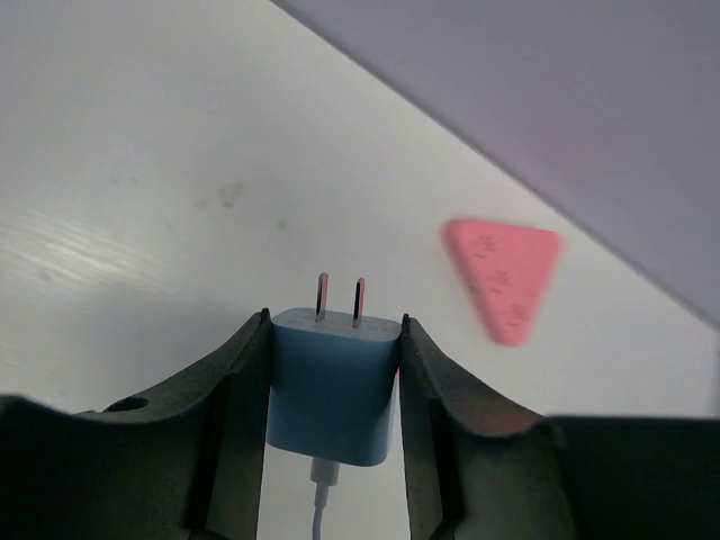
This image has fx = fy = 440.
What's the depth to the blue plug at (331, 388)?
(a) 0.135 meters (b) 0.076 meters
=> (a)
Please tell me whether the spot at pixel (261, 266) or the spot at pixel (575, 264) is farther from the camera.
(a) the spot at pixel (261, 266) (b) the spot at pixel (575, 264)
=> (b)
camera to the spot at pixel (462, 449) distance pls
(a) 0.039 meters (b) 0.100 meters (c) 0.062 meters
=> (c)
